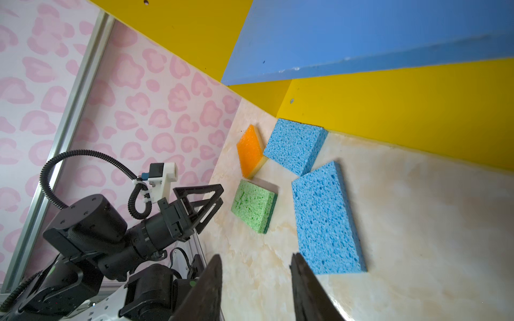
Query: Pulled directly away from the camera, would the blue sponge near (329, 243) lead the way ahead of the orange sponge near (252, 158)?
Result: no
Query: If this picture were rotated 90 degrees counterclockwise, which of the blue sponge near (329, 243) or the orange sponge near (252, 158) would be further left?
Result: the orange sponge
